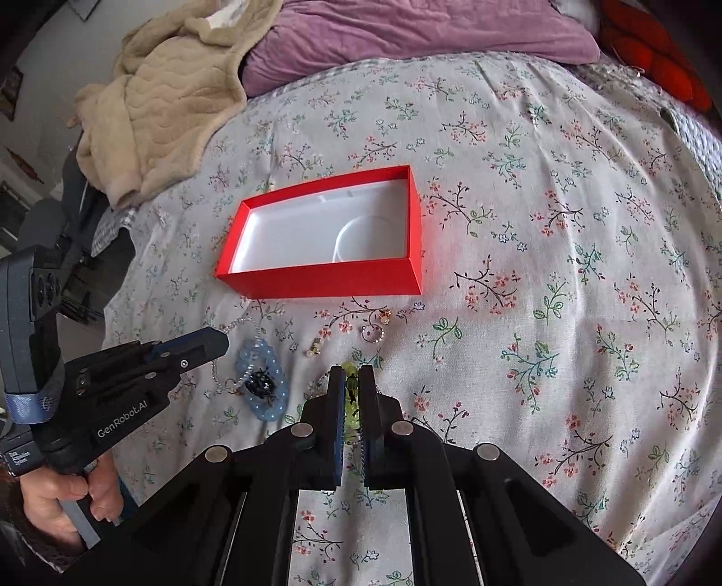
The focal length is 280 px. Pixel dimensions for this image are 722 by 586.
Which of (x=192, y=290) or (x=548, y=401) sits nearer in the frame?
(x=548, y=401)

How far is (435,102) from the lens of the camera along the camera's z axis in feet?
0.893

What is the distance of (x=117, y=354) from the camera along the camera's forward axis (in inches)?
5.57

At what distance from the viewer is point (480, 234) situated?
0.219 meters

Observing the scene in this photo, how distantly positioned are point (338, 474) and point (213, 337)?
137 millimetres

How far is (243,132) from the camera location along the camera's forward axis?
1.294 feet

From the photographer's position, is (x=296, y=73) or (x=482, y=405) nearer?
(x=482, y=405)

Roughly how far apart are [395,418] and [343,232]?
0.178 meters

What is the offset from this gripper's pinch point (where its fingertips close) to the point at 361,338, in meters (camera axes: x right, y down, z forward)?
(0.006, -0.010, 0.093)

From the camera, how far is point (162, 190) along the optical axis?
0.494 m

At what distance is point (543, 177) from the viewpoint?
20.6 centimetres

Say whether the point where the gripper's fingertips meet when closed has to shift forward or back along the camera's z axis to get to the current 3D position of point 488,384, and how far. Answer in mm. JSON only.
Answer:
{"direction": "forward", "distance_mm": 42}

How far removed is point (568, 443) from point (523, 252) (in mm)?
156

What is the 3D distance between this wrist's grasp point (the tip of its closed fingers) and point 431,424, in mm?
84

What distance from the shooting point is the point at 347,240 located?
8.95 inches

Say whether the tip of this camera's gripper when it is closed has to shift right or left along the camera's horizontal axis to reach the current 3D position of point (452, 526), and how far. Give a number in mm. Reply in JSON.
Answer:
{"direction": "right", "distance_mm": 20}

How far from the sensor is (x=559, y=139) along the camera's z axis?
20.7 cm

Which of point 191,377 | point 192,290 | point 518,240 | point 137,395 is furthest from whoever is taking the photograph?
point 192,290

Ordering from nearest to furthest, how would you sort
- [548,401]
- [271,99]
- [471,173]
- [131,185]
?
[548,401], [471,173], [271,99], [131,185]

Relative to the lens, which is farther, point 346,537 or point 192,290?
point 192,290

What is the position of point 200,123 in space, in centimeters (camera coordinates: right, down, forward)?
(-37.0, -43.9, 48.9)

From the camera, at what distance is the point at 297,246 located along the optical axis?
0.799 ft

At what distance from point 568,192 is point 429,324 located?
0.640 ft

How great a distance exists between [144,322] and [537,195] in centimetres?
55.6

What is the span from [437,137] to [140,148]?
79.1 centimetres

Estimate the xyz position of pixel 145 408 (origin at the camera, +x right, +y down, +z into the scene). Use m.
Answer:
(-0.100, 0.050, 0.100)

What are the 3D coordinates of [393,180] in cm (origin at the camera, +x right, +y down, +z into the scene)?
(3.5, -10.7, 22.0)
